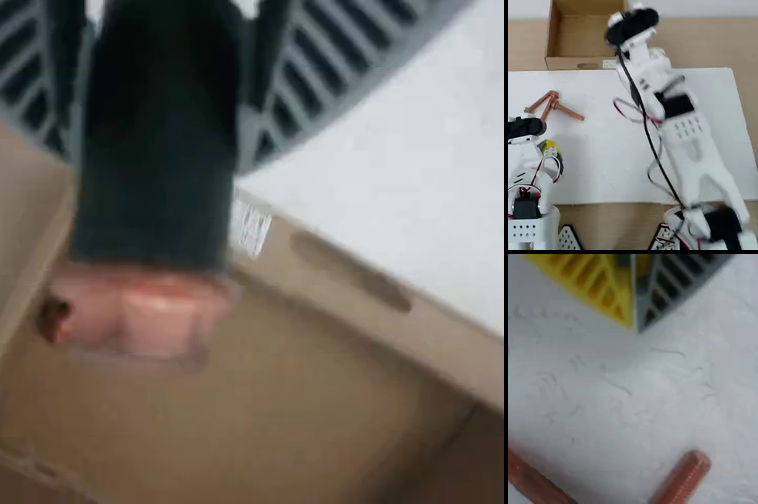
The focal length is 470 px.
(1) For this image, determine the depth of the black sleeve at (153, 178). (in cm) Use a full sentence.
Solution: The range from the camera to the black sleeve at (153, 178) is 8.0 cm.
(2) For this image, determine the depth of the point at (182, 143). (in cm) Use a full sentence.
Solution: The range from the camera to the point at (182, 143) is 8.1 cm.
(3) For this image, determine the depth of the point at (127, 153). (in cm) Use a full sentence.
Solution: The range from the camera to the point at (127, 153) is 8.1 cm.
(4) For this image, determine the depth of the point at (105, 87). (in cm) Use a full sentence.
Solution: The range from the camera to the point at (105, 87) is 8.5 cm.
